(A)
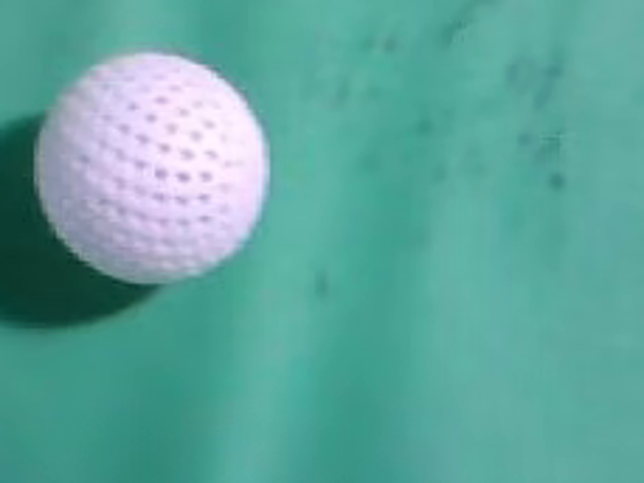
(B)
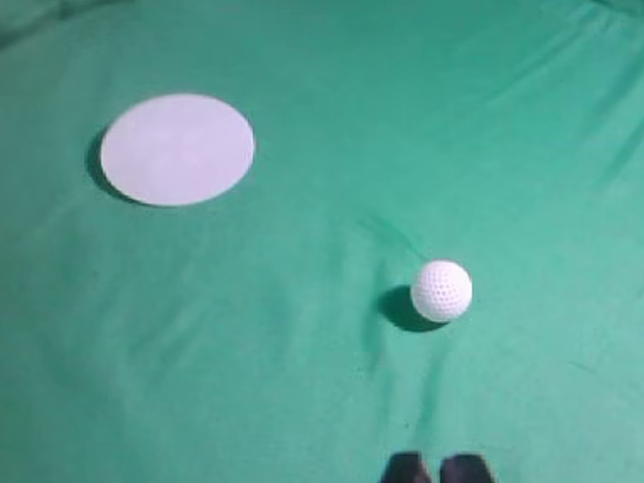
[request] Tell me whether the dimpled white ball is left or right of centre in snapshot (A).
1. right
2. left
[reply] 2
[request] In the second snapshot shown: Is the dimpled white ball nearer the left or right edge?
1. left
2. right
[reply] 2
